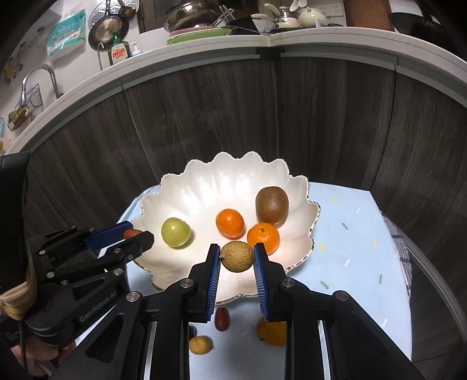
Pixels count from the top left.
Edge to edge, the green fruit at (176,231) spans 4.9 cm.
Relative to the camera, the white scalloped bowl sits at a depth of 35.4 cm.
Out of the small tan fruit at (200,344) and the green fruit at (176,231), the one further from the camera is the green fruit.
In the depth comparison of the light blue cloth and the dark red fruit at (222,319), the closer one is the dark red fruit.
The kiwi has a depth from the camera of 26.0 cm.
